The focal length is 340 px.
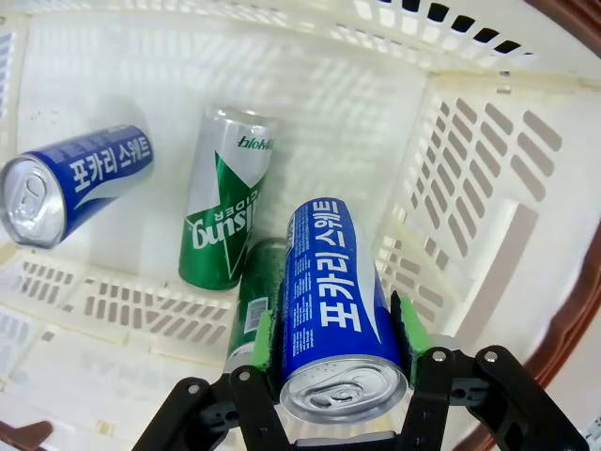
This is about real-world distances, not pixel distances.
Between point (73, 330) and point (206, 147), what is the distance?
17.0 centimetres

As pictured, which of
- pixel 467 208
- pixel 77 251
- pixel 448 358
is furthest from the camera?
pixel 77 251

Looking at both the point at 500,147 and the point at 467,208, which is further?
the point at 467,208

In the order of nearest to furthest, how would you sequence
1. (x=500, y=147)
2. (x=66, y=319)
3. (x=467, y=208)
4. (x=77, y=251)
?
(x=500, y=147)
(x=467, y=208)
(x=66, y=319)
(x=77, y=251)

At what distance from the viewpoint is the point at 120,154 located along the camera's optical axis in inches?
7.57

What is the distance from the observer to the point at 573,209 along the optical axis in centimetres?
9.5

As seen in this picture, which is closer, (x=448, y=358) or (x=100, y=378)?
(x=448, y=358)

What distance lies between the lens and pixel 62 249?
277 millimetres

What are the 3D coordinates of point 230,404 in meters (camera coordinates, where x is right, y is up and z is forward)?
(-0.023, -0.049, 0.093)

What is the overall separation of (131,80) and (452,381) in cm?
27.9

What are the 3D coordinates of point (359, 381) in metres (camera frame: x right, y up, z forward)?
(0.019, -0.049, 0.111)

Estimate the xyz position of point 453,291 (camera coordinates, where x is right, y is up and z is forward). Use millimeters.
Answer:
(80, -27, 172)

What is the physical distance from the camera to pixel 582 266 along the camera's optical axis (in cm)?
8.9

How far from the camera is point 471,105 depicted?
0.584 feet

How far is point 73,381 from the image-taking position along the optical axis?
172 millimetres

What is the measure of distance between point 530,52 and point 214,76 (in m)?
0.210

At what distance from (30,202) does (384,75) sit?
0.810 feet

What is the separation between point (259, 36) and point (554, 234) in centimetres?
22.5

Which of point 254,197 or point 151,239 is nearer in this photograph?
point 254,197

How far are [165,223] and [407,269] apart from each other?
7.88 inches

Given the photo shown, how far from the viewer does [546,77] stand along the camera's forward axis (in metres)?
0.109

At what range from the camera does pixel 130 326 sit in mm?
236

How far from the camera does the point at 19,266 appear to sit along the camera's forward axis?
24.6cm
